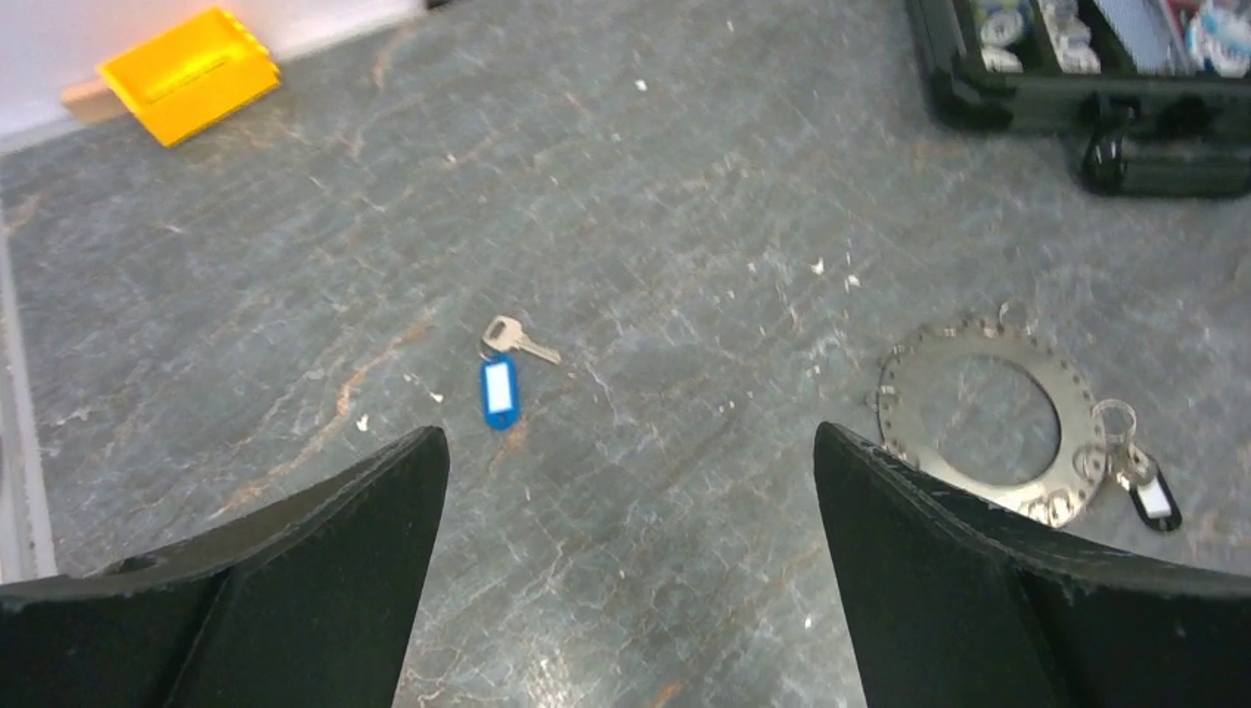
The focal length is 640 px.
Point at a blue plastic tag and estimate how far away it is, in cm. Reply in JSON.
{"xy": [502, 397], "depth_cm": 39.4}
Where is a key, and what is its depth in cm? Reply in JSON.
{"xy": [506, 338], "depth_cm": 41.5}
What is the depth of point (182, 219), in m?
0.450
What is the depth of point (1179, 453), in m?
0.391
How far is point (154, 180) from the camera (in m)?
0.462
